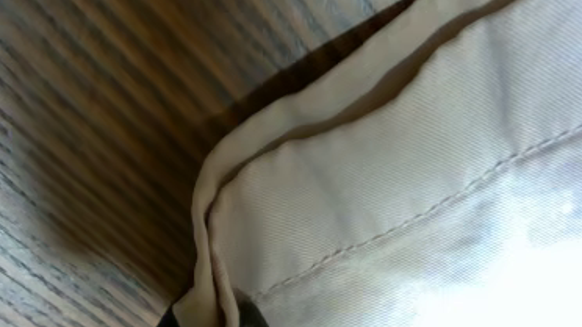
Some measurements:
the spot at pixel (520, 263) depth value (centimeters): 10.4
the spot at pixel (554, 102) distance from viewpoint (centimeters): 8.8
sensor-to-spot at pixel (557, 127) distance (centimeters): 9.0
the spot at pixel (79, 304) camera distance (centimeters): 8.9
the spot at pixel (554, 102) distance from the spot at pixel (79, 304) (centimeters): 8.8
